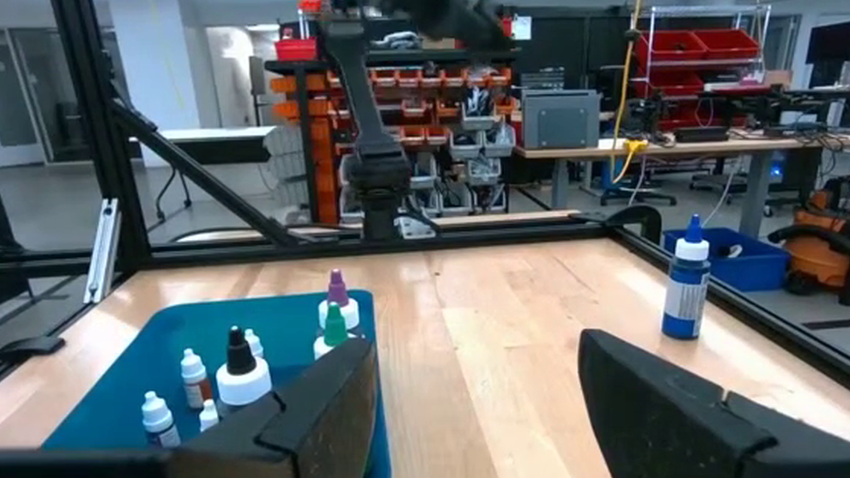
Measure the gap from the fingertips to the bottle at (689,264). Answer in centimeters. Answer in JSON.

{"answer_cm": 41.4}

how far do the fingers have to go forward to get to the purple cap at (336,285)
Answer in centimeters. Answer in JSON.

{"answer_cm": 21.3}

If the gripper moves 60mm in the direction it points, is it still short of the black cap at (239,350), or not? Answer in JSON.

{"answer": true}

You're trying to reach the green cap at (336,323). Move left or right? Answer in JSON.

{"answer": "left"}

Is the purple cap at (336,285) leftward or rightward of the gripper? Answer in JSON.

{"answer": "left"}

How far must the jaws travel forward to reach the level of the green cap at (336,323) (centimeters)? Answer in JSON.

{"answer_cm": 16.5}

